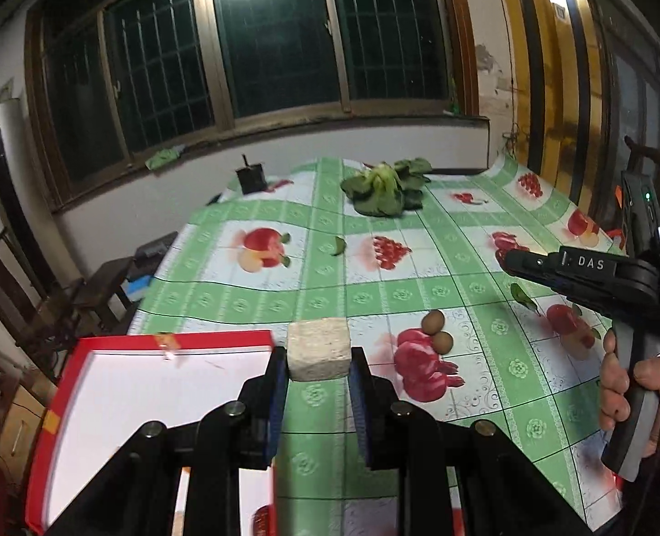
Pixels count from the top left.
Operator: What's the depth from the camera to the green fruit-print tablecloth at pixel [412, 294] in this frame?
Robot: 32.7 cm
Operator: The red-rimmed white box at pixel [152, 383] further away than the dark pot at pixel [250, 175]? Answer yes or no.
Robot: no
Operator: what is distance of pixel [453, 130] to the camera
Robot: 124.3 cm
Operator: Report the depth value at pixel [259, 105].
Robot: 127.2 cm
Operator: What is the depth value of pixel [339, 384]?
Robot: 23.9 cm
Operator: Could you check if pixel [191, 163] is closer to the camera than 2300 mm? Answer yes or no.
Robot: yes
